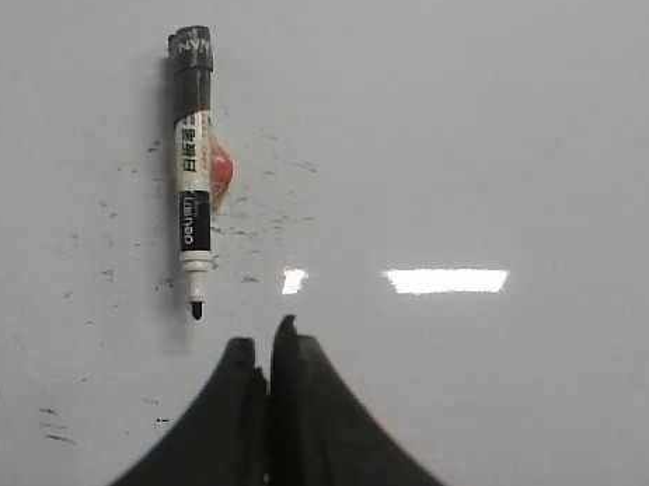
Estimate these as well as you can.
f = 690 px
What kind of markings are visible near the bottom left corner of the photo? There are small, dark smudges and streaks.
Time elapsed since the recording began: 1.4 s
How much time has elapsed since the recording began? The time elapsed since the recording began is 1.4 s.
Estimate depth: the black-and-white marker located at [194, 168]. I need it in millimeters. 311 mm.
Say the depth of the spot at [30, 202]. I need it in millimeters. 325 mm.
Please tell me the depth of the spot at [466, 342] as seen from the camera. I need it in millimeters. 348 mm.
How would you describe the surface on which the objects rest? The objects rest on a smooth, glossy, pale grey or white surface.
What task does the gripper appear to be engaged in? Picking up a marker
